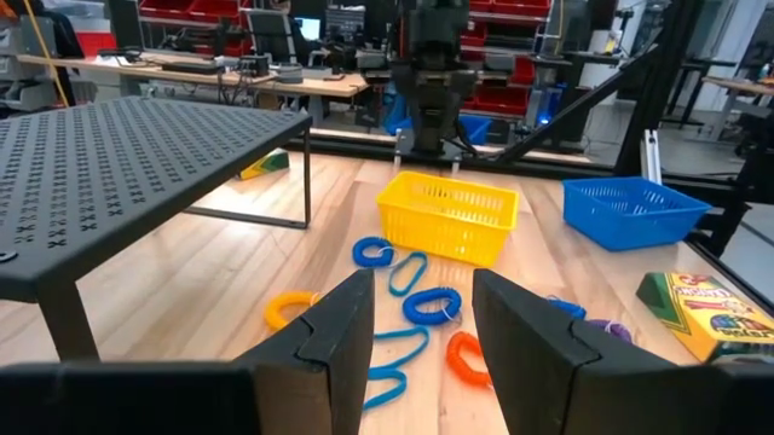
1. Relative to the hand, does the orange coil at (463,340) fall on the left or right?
Right!
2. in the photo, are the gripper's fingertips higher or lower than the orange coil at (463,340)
Higher.
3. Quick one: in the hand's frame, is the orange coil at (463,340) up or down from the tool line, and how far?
5.8 inches down.
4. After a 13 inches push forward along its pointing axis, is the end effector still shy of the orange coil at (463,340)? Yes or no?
No.
